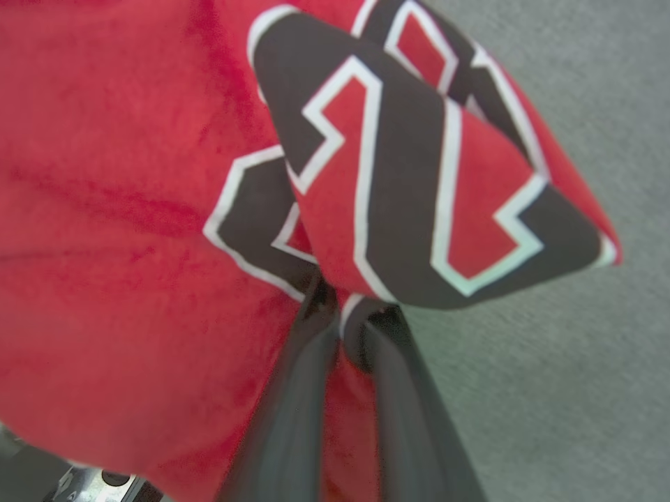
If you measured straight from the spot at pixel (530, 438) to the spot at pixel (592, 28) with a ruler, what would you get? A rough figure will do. The distance is about 134 mm.
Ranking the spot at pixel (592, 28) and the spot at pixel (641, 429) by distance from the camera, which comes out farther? The more distant is the spot at pixel (641, 429).
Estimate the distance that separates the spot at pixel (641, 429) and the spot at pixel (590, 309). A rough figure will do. roughly 57 mm
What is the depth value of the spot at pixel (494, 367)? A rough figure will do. About 111 mm.
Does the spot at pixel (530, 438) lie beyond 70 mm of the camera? Yes.
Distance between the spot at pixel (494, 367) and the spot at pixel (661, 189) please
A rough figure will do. Somewhere around 78 mm.
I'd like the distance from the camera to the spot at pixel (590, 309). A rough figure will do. Roughly 108 mm.
